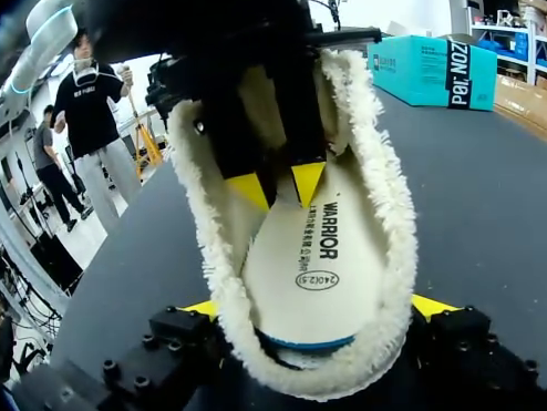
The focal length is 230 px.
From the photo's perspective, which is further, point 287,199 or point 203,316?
point 287,199

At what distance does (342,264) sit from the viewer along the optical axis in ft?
0.289

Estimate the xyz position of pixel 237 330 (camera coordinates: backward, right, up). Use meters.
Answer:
(-0.070, -0.014, -0.042)

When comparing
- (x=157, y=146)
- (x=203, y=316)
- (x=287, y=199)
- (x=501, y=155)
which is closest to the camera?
(x=203, y=316)

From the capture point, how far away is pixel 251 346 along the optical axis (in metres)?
0.066

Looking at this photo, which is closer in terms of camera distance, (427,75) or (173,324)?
(173,324)

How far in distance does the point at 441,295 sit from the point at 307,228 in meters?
0.081

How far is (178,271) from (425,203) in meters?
0.190

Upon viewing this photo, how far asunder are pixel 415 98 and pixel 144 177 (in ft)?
9.811

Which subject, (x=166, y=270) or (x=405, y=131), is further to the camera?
(x=405, y=131)

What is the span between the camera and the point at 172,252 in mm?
171

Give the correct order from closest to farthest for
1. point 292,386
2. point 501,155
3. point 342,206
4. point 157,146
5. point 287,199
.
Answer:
point 292,386 → point 342,206 → point 287,199 → point 501,155 → point 157,146

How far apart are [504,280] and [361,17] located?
346.4 centimetres

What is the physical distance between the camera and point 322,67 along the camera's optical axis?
105mm

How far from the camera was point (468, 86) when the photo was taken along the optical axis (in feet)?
0.986

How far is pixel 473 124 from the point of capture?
261 mm

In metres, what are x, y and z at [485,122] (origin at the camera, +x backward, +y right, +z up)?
(-0.267, 0.371, 0.157)

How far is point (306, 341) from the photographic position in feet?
0.212

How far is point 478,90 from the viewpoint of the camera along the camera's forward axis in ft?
0.973

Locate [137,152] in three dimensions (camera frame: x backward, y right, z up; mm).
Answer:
(-2856, -1965, 737)

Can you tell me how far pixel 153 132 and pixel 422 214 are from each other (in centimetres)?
356.3

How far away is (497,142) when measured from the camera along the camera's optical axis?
203mm
